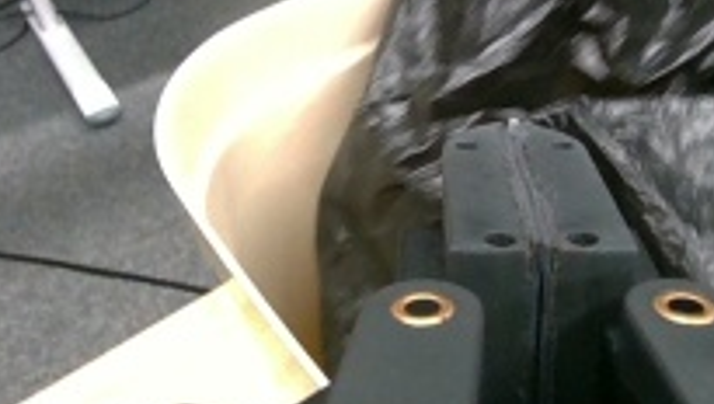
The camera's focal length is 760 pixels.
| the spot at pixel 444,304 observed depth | 0.07 meters |
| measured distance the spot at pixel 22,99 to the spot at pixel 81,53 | 0.15 meters |
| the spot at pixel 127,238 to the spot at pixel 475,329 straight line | 1.33 meters |
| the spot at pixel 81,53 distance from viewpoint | 1.64 meters |
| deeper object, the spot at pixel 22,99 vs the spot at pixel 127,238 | the spot at pixel 22,99 |
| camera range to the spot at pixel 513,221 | 0.09 meters |
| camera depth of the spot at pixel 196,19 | 1.76 meters |
